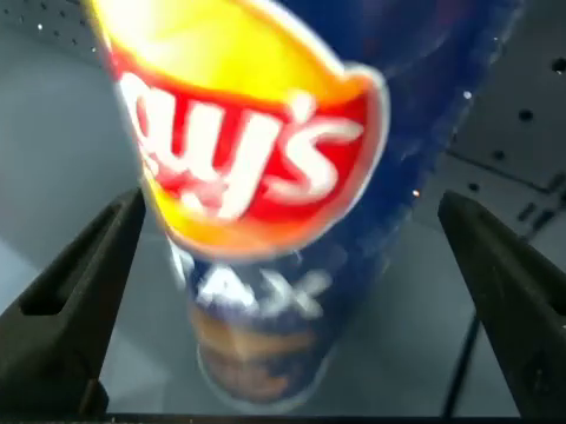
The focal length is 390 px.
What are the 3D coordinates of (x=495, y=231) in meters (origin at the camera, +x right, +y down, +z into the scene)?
(0.054, 0.005, 0.100)

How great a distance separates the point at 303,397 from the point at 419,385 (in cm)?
6.0

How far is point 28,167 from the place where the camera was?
0.288m

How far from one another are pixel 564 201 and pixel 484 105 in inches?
2.61

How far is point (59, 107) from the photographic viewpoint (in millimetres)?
337

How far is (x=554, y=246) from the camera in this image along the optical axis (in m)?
0.220

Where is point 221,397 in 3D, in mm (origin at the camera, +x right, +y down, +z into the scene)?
(-31, 92, 189)

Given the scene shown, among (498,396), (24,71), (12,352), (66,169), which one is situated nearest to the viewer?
(12,352)

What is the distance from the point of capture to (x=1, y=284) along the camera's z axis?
8.79 inches

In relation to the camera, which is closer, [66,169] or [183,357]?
[183,357]

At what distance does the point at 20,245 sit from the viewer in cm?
24.1

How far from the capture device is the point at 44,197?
26.8 cm

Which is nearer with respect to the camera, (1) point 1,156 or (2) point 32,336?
(2) point 32,336

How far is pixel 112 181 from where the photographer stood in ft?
0.913

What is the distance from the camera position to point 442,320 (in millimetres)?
220

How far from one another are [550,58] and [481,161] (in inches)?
2.36

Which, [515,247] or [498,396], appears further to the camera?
[498,396]

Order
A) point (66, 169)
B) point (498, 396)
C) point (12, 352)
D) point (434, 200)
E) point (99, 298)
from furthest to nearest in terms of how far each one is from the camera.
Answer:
point (66, 169)
point (434, 200)
point (498, 396)
point (99, 298)
point (12, 352)

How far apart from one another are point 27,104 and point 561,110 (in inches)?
15.56

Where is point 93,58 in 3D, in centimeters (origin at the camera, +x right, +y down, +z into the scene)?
(-17.3, -14.1, 34.3)

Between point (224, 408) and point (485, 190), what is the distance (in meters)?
0.180

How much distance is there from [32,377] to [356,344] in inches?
6.92

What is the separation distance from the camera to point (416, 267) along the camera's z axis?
0.239 m
